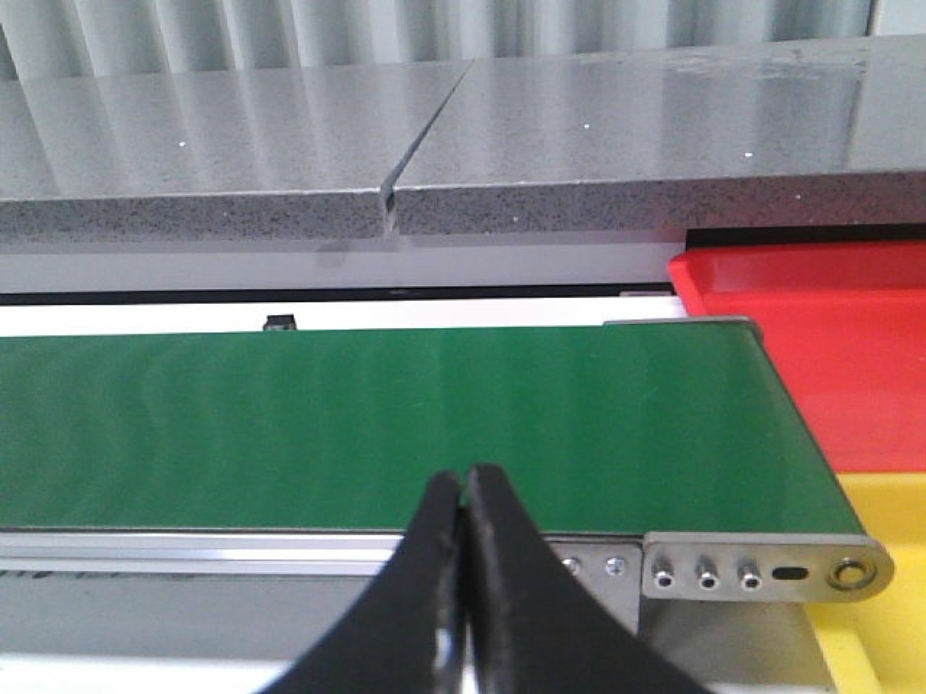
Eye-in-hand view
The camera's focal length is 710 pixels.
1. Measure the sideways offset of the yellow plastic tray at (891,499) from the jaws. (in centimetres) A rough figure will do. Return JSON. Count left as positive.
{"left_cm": -19}
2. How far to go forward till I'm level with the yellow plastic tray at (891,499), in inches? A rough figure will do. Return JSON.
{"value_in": 7}
